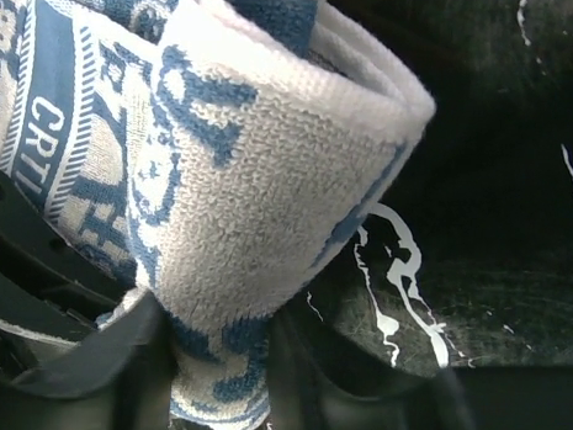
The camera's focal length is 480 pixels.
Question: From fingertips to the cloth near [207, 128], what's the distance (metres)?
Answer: 0.073

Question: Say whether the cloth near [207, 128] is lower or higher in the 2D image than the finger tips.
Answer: higher

